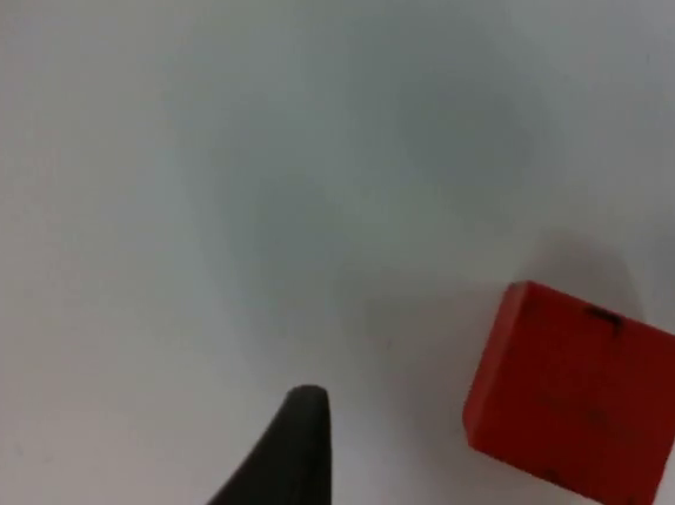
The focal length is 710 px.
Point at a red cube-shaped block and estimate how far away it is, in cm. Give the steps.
Pixel: (580, 395)
Endpoints: (546, 480), (611, 311)
Size in pixels = sqrt((611 - 546)**2 + (480 - 311)**2) = 181 px
Real size ~ 5.0 cm
Depth = focal length * real size / size in pixels = 710 * 5.0 / 181 = 19.6 cm
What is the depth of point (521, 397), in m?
0.201
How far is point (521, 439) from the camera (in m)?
0.200
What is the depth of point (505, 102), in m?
0.259
